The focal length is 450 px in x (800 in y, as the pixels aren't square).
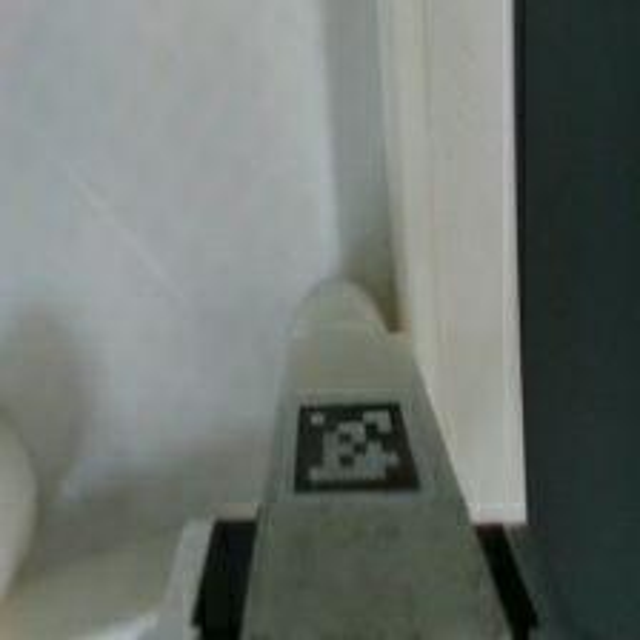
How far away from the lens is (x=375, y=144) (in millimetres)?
134

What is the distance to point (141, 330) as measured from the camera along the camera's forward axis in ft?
0.456

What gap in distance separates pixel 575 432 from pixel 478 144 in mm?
79

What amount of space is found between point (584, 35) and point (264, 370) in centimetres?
11.1

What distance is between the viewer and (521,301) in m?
0.145

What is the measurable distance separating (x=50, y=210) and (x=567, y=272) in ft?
0.518

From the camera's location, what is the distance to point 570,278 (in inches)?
5.69

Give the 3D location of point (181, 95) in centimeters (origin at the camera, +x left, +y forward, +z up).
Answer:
(4.1, 12.9, 3.5)

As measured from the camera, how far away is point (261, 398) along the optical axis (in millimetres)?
144

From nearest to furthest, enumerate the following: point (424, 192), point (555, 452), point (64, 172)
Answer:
point (424, 192) < point (64, 172) < point (555, 452)

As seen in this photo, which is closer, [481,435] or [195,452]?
[481,435]

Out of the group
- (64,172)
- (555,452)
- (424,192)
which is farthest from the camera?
(555,452)

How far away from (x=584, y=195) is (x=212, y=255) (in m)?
0.115

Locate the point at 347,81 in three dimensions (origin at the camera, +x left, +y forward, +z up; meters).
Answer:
(-0.007, 0.131, 0.038)

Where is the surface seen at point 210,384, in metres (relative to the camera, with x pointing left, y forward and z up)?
(0.036, 0.142, -0.012)

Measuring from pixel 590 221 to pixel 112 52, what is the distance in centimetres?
14.5

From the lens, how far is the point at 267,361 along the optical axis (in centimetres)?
14.2

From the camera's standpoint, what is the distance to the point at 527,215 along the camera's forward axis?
14.1 cm

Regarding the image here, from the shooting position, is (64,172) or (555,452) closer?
(64,172)

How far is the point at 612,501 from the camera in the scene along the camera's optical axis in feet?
0.515

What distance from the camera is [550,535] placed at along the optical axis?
0.518 feet

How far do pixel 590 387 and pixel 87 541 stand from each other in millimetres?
168
